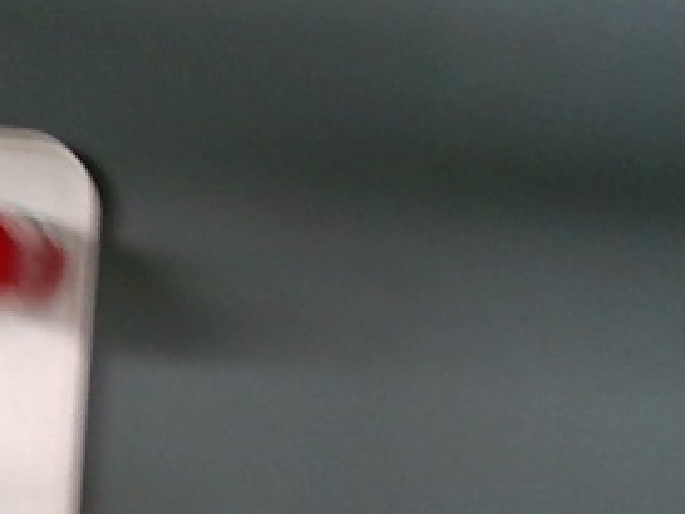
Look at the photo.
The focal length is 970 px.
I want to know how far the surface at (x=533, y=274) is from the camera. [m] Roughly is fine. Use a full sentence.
The z-distance from the camera to the surface at (x=533, y=274) is 0.49 m.
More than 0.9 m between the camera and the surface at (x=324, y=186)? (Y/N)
N.
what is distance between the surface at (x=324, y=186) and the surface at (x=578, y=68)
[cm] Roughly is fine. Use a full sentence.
The vector from the surface at (x=324, y=186) to the surface at (x=578, y=68) has a length of 13 cm.
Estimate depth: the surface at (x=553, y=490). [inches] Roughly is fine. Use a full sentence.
The range from the camera to the surface at (x=553, y=490) is 19 in.
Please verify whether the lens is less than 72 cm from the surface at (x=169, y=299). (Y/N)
Y.
